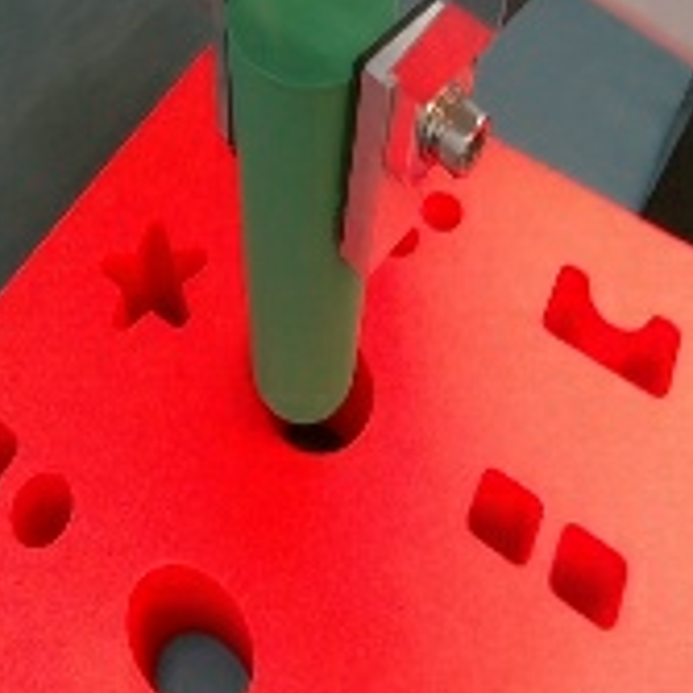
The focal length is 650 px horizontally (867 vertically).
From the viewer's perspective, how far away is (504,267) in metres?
0.237

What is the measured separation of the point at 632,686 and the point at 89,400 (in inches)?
6.50

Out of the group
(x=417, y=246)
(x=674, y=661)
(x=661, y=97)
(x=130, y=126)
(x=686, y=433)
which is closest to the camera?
(x=674, y=661)

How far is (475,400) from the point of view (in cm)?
21.3

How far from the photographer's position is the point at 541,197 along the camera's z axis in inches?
9.99

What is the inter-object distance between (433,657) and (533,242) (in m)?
0.119

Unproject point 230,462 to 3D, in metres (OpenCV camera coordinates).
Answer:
(-0.035, 0.026, 0.196)

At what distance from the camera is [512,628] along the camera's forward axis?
184 millimetres

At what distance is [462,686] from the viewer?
0.578 feet

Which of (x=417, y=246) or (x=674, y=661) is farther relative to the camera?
(x=417, y=246)

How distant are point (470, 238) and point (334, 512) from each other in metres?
0.095

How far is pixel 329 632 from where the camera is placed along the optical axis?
0.584 ft

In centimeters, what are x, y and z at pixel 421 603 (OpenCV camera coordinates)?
(2.0, 5.3, 18.4)

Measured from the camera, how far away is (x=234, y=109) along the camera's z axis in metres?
0.130

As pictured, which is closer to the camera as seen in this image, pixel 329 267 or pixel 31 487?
pixel 329 267

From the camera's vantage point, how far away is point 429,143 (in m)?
0.111

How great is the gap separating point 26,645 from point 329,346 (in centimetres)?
10.1

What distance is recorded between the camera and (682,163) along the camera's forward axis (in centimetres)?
27.9

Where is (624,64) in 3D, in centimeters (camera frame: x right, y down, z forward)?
(15.4, -11.8, 37.4)

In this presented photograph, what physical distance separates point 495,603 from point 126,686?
0.100 meters

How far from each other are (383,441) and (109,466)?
0.274 feet

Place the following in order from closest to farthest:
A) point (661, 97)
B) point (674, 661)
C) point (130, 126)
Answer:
point (674, 661) < point (130, 126) < point (661, 97)
